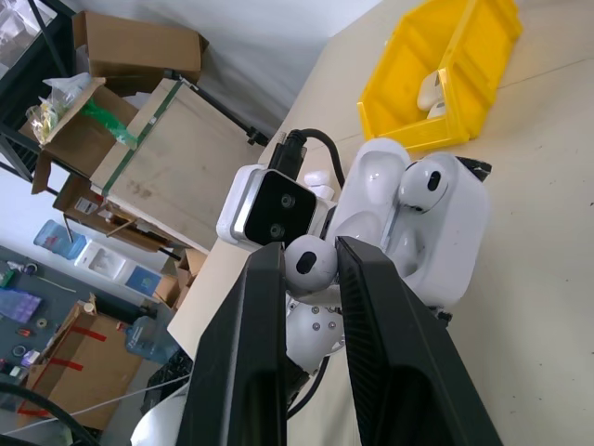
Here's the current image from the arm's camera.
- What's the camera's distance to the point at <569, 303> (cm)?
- Estimated at 21.6 cm.
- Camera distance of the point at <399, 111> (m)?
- Its depth is about 0.424 m.
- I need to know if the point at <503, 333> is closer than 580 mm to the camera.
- Yes
